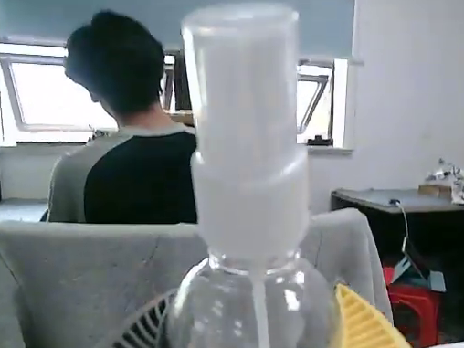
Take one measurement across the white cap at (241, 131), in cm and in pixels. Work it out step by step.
Actual size ≈ 2.0 cm
Edge pixels: (197, 135), (296, 128)
Apparent size = √((296 - 197)² + (135 - 128)²) = 99 px
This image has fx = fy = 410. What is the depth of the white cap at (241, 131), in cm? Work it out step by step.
Distance from the camera = focal length · actual size / apparent size = 410 · 2.0 / 99 = 8.3 cm
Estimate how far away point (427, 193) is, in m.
2.68
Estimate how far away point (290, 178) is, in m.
0.08
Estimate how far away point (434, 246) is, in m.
2.33
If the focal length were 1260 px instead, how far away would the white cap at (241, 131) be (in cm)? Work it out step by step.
Distance from the camera = focal length · actual size / apparent size = 1260 · 2.0 / 99 = 25.5 cm
